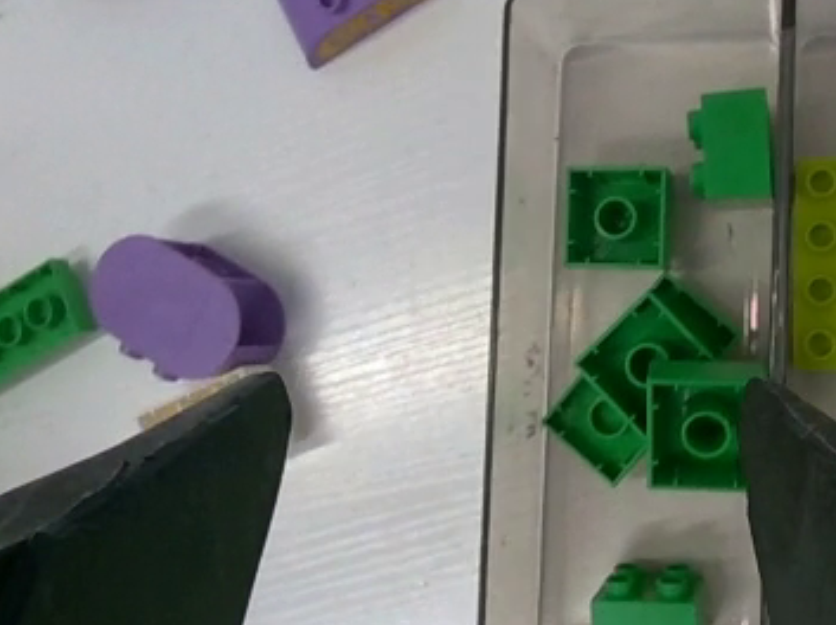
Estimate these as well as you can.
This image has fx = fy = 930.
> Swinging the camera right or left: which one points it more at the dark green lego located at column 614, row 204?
right
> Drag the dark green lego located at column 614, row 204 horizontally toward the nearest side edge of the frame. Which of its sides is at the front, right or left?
right
